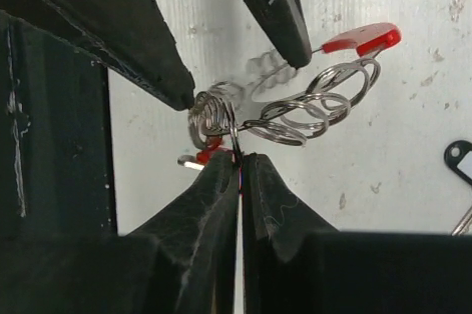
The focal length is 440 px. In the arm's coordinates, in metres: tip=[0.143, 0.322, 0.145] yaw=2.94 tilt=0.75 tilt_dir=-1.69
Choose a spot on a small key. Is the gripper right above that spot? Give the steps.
Small key: at (468, 161)
Where the gripper would land: (257, 106)
Error right in the image ≈ 0.138 m
Error up in the image ≈ -0.034 m
Image right, in the arm's axes = (cos(yaw), sin(yaw)) = (cos(2.94), sin(2.94)) = (-0.980, 0.200)
Image up, in the arm's axes = (-sin(yaw), cos(yaw)) = (-0.200, -0.980)
Move = error right × image right + error up × image up = 0.138 × (-0.980, 0.200) + (-0.034) × (-0.200, -0.980) = (-0.128, 0.061) m
Goal = tip + move = (0.143, 0.322) + (-0.128, 0.061) = (0.015, 0.383) m
Distance to move = √((-0.128)² + 0.061²) = 0.142 m
Lined up (within 0.02 m)? 0.142 ≥ 0.02, so no
